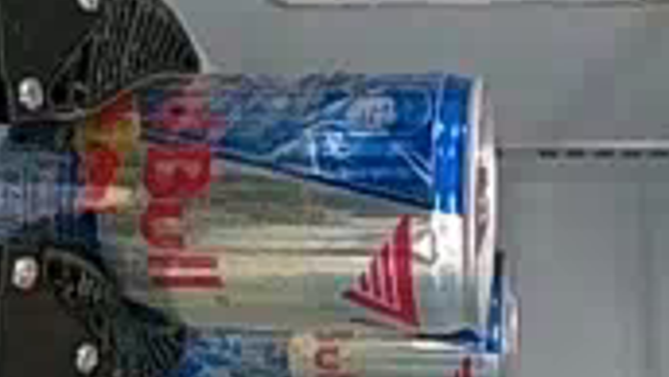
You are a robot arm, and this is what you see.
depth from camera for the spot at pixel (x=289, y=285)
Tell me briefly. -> Approximately 16.2 cm.
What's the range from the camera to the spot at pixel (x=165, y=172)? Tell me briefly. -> About 17.8 cm from the camera.
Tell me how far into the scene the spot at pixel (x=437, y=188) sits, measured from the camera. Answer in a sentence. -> It's 15.2 cm away.
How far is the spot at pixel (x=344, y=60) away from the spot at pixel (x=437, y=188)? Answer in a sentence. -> I get 22.8 cm.
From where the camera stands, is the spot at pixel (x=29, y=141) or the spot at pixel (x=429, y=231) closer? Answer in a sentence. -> It looks like the spot at pixel (x=429, y=231) is nearer.
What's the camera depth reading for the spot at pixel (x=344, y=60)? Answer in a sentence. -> The depth is 37.3 cm.
